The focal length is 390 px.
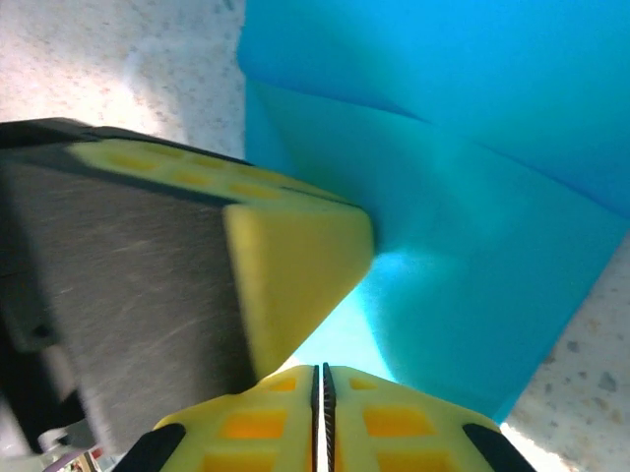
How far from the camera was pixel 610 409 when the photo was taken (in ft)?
0.227

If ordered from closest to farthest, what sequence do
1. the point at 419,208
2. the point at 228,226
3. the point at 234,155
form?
the point at 228,226, the point at 419,208, the point at 234,155

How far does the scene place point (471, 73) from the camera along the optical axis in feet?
0.220

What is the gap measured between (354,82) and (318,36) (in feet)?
0.047

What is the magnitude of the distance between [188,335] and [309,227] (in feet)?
0.095

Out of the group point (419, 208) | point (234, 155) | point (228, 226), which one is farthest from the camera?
point (234, 155)

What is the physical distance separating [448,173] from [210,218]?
46 mm

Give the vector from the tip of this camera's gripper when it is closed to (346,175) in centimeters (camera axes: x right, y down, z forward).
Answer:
(0.6, -5.0, 0.1)

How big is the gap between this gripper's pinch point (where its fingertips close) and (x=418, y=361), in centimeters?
2.6

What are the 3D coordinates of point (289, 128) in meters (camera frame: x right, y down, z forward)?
(-0.007, -0.030, 0.103)

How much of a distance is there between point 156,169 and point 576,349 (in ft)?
0.277

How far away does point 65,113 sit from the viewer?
24.0 centimetres

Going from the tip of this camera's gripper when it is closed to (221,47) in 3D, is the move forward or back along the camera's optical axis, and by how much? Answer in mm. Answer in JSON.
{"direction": "forward", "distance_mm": 19}

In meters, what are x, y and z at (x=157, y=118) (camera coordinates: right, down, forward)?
(-0.064, -0.049, 0.154)

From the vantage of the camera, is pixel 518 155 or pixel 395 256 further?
pixel 395 256

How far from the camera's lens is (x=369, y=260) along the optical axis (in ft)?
0.302

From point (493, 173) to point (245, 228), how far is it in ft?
0.149

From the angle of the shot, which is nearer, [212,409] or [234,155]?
[212,409]

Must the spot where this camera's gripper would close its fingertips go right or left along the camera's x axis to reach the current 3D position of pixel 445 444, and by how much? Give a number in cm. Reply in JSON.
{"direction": "right", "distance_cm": 1.8}

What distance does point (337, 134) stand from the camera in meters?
0.092

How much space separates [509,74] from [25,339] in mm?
96

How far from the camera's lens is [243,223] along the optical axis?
0.062 metres

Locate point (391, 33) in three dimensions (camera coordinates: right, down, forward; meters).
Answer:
(0.015, -0.040, 0.074)

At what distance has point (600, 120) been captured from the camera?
0.056 m

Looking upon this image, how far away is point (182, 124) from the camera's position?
142 mm

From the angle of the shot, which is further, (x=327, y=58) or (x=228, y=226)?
(x=327, y=58)

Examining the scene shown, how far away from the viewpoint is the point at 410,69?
7.4 centimetres
